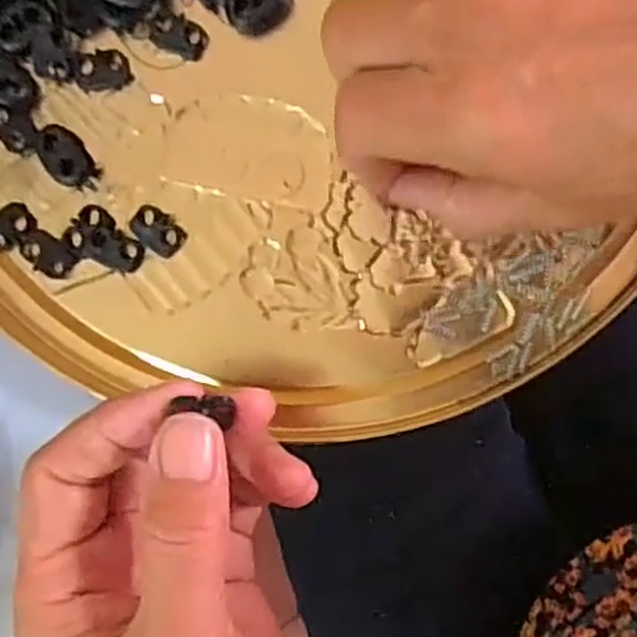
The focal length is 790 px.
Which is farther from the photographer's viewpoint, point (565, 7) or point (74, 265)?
point (74, 265)

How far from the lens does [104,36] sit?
0.939 feet

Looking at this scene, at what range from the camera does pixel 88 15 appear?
0.28 m

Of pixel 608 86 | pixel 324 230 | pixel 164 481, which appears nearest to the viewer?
pixel 608 86

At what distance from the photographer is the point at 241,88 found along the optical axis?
281 mm

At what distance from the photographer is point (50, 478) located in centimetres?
21.9

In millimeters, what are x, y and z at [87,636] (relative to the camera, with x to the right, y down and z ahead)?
(-60, 84, 208)

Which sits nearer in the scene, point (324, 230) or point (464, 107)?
point (464, 107)

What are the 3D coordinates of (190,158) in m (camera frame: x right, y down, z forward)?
(-0.043, -0.054, 0.284)

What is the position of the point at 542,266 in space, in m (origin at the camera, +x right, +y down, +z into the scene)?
(0.076, -0.017, 0.262)

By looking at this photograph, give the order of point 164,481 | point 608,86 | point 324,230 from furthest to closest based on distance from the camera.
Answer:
point 324,230 → point 164,481 → point 608,86

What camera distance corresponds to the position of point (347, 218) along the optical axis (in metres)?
0.28

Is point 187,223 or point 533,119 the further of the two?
point 187,223

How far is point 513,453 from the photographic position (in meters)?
0.40

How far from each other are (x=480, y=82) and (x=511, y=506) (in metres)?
0.27

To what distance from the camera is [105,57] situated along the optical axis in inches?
11.31

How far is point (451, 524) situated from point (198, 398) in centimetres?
23.2

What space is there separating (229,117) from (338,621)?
0.863ft

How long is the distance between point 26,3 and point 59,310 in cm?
10.2

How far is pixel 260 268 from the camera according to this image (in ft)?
0.91

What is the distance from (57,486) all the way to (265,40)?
0.16 m

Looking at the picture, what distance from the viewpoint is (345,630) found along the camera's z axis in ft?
1.33

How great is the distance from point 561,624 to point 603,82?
237 mm
